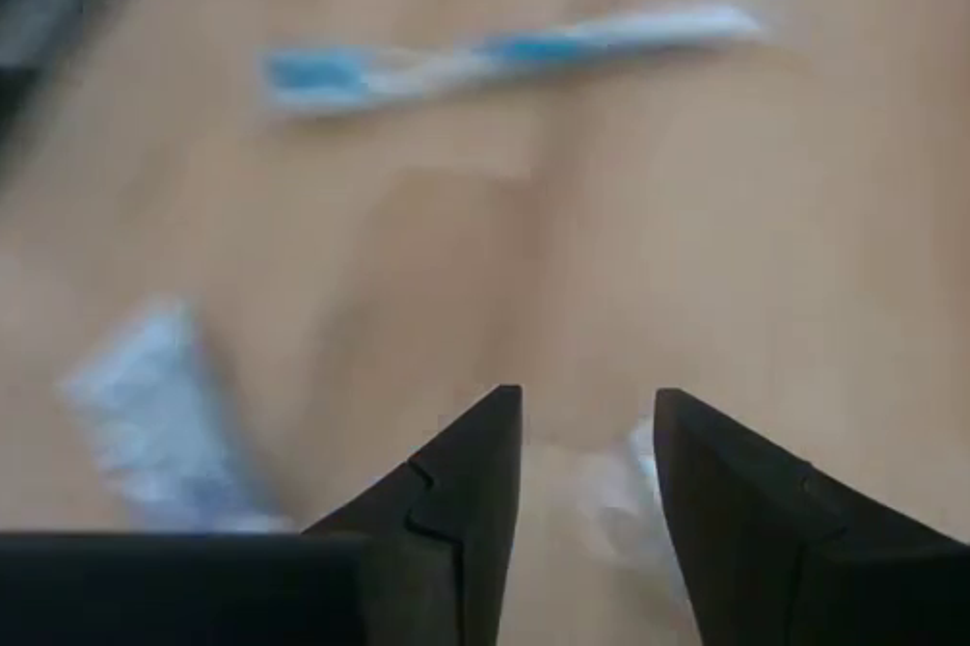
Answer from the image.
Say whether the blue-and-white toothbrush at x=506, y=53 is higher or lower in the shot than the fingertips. Higher.
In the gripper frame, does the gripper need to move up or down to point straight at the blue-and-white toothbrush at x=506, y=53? Up.
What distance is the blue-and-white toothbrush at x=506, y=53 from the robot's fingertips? 0.140 meters.
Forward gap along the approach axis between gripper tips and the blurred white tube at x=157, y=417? 0.038 meters.
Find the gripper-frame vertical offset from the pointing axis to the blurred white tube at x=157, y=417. 0.024 meters down.
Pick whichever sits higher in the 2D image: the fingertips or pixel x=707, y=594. The fingertips.
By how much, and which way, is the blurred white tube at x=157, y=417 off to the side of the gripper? 0.105 meters to the left.
